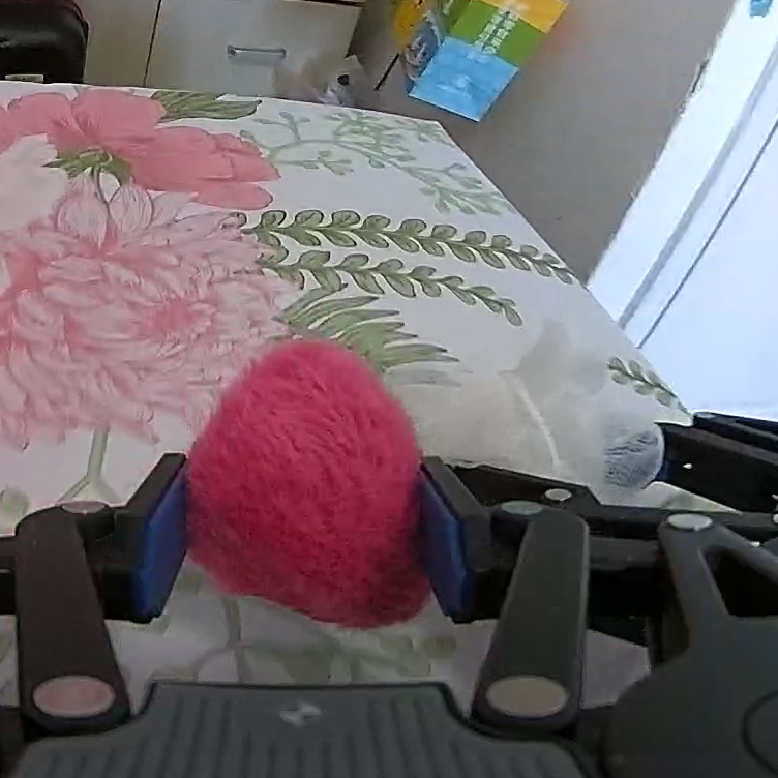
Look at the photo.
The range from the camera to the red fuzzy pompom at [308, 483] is 0.130 m.
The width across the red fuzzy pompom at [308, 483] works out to 0.042 m.
